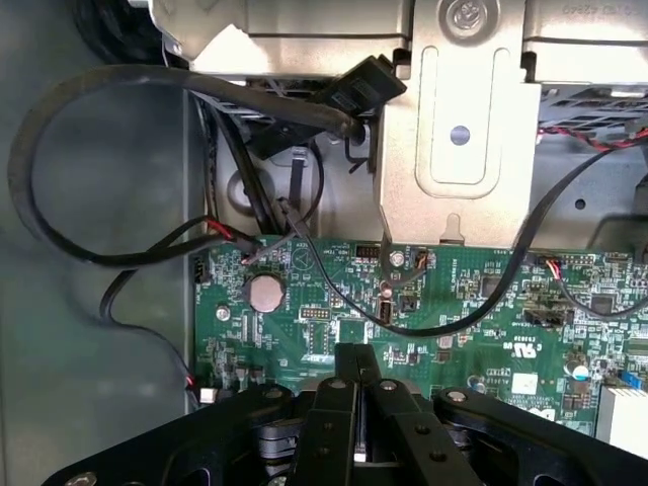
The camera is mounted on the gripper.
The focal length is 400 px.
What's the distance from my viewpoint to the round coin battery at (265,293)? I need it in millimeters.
218
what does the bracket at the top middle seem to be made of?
it looks like it's made of shiny sheet metal.
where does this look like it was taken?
inside an open electronics case
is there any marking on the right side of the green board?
yes, there's a white ul-style logo printed on it.
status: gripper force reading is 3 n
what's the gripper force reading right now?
the gripper force reading is 3 n.
